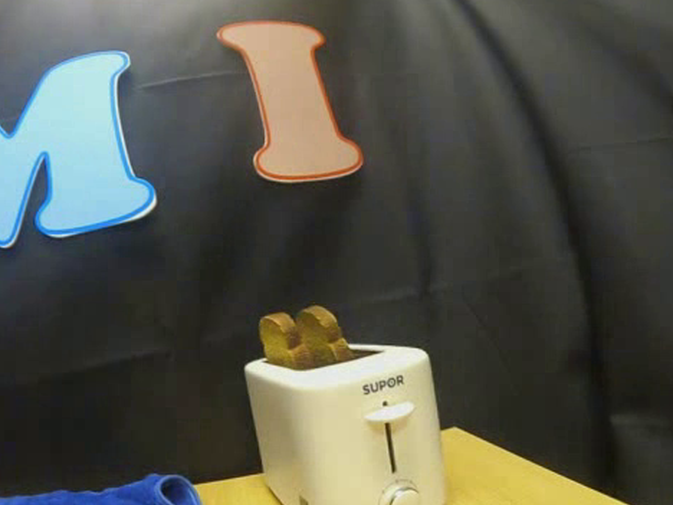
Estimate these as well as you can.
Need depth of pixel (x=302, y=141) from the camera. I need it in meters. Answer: 0.650 m.
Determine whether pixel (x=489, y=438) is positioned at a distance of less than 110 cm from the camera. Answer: Yes
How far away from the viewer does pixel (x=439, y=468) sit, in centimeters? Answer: It's about 32.9 cm away.
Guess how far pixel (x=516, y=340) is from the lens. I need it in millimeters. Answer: Roughly 612 mm from the viewpoint.
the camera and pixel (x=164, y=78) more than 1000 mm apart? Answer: No
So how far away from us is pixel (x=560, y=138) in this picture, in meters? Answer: Maybe 0.594 m.
